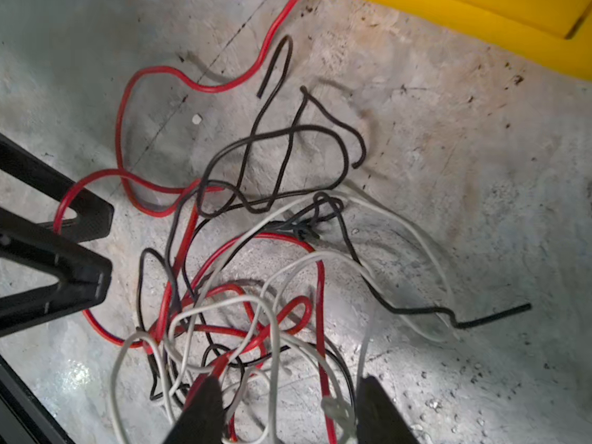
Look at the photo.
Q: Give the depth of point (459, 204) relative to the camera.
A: 5.2 in from the camera.
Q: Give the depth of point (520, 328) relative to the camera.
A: 5.1 in from the camera.
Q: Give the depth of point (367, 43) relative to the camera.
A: 5.5 in from the camera.
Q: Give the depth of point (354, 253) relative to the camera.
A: 5.8 in from the camera.
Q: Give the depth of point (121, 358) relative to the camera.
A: 7.8 in from the camera.
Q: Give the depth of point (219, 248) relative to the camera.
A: 6.7 in from the camera.
